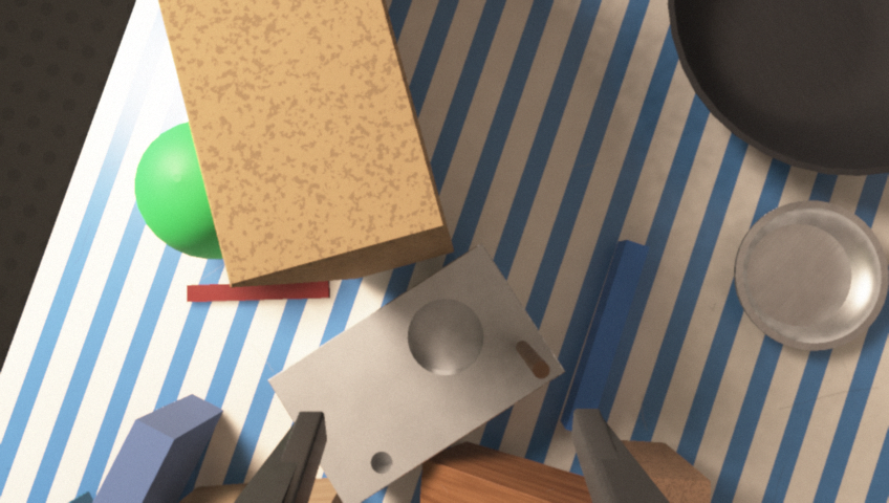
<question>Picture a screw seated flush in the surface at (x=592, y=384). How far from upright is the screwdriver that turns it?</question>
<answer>Roughly 0 deg</answer>
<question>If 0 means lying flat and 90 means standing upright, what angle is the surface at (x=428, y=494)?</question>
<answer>Roughly 37 deg</answer>
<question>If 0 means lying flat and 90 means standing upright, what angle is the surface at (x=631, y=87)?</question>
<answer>Roughly 0 deg</answer>
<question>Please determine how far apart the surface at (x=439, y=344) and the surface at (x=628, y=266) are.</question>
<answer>Roughly 4 inches</answer>
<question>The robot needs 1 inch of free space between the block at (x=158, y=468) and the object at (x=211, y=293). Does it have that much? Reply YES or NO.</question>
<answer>YES</answer>
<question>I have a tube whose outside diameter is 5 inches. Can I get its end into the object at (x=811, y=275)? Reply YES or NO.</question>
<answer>NO</answer>
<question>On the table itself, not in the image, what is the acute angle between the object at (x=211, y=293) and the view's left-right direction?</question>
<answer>Roughly 2 deg</answer>
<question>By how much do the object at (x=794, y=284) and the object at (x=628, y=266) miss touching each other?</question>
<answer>Roughly 2 inches</answer>
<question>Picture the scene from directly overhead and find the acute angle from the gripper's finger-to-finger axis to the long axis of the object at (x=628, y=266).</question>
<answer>Roughly 71 deg</answer>
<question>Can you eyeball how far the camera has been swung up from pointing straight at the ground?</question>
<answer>Roughly 3 deg</answer>
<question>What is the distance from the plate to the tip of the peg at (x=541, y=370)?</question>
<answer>Roughly 2 inches</answer>
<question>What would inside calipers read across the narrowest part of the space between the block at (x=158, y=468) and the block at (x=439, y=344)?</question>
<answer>Roughly 2 inches</answer>
